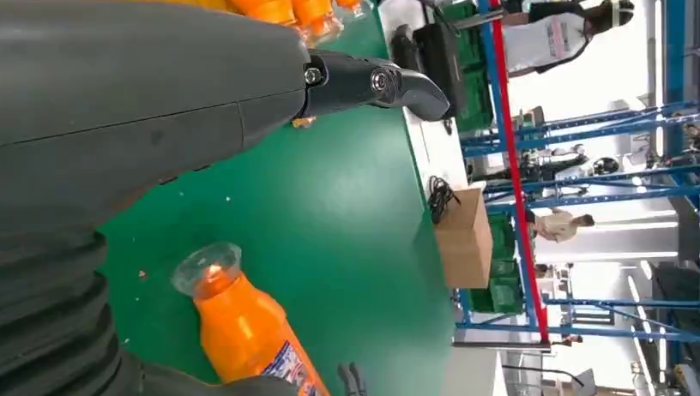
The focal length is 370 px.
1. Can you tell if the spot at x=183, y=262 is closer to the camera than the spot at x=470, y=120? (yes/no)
yes
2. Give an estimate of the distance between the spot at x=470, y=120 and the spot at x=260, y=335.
100.6 in
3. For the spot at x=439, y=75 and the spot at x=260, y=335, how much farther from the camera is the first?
25.1 in
